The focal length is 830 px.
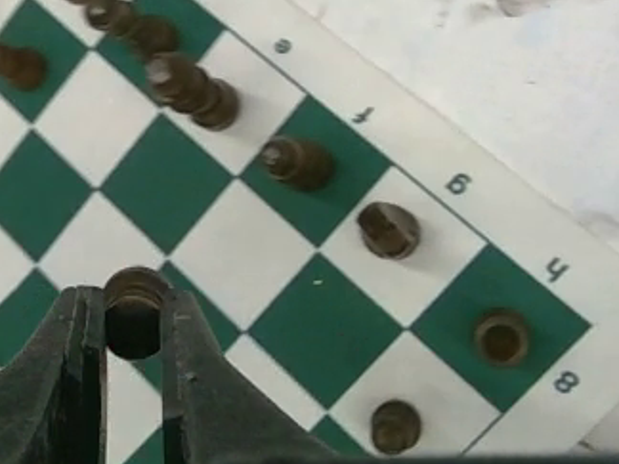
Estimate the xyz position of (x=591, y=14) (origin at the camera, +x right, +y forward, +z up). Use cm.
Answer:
(8.3, 26.4, 6.6)

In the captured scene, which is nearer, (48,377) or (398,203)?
(48,377)

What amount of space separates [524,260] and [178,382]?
183 millimetres

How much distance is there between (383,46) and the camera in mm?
275

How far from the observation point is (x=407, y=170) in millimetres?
271

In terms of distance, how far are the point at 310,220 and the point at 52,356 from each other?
177 millimetres

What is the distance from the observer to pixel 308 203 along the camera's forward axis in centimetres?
27.7

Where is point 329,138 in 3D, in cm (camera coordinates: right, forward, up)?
(0.5, 27.7, 3.1)

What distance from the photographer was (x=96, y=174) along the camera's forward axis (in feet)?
0.961

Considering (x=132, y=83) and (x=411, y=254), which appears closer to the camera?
(x=411, y=254)

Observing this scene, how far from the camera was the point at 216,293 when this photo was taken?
282 mm

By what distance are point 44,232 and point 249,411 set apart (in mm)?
226

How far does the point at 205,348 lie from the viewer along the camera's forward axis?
111 millimetres

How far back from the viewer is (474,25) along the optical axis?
0.270 m

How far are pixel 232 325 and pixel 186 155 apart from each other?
61 millimetres

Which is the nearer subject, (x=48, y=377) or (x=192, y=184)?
(x=48, y=377)

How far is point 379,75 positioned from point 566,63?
0.055 metres

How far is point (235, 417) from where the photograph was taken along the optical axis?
0.289 ft

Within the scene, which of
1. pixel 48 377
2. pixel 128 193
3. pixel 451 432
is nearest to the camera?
pixel 48 377

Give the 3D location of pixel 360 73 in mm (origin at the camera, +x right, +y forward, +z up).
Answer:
(15, 275, 52)

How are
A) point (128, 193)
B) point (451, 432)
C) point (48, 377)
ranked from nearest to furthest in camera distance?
point (48, 377) → point (451, 432) → point (128, 193)

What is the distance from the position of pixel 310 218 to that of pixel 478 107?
63 mm

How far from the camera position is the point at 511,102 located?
267mm
